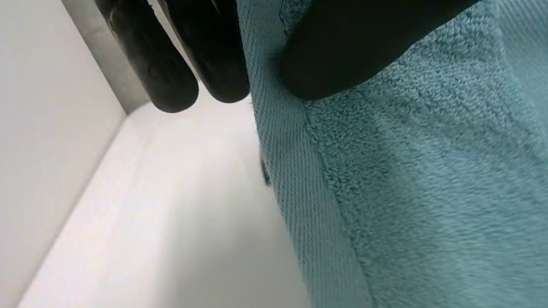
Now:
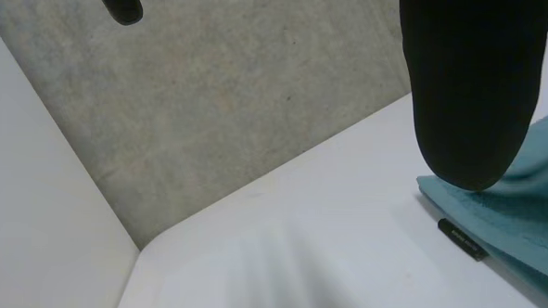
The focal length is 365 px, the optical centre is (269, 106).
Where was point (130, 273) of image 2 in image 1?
[117, 132]
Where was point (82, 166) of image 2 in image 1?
[69, 16]
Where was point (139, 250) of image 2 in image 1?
[126, 114]
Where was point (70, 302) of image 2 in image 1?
[54, 139]
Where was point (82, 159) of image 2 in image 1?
[69, 9]
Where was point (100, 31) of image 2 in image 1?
out of view
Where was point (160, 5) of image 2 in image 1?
out of view
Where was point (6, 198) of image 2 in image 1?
out of view
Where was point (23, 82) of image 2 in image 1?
out of view
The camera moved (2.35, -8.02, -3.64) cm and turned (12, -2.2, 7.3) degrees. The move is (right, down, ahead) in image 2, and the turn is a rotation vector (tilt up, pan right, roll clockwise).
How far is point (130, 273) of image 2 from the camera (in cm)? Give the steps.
In image 1: (117, 132)
Lens distortion: small
With the camera's turn undone = (117, 132) rotated by (-12, 2.2, -7.3) degrees = (137, 229)
Shift in y = 229 - 273 = -44 px
Pixels from centre = 229 - 106 = 123 px
Depth = (focal length * move down - pixels from centre * move ahead) / shift = (365 * (-8.02) - 123 * (-3.64)) / (-44) = (-2927.3 - (-447.72)) / (-44) = -2479.58 / (-44) = 56.4 cm
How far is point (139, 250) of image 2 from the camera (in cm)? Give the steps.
In image 1: (126, 114)
Lens distortion: small
With the camera's turn undone = (126, 114) rotated by (-12, 2.2, -7.3) degrees = (145, 209)
Shift in y = 209 - 250 = -41 px
Pixels from centre = 209 - 106 = 103 px
Depth = (focal length * move down - pixels from centre * move ahead) / shift = (365 * (-8.02) - 103 * (-3.64)) / (-41) = (-2927.3 - (-374.92)) / (-41) = -2552.38 / (-41) = 62.3 cm
